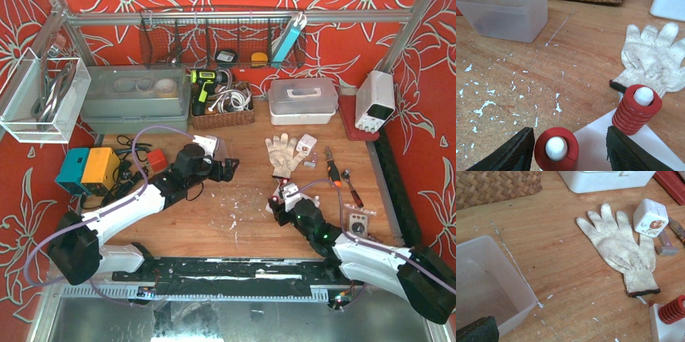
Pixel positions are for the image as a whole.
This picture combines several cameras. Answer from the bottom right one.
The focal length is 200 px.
[request] Sideways move to line up with the translucent bin at (469, 279), please.
A) 169 mm to the left
B) 169 mm to the right
[reply] A) 169 mm to the left
[request] how far in front of the tool tip is the translucent bin at (469, 279), along the approach
A) 157 mm
B) 91 mm
[reply] A) 157 mm
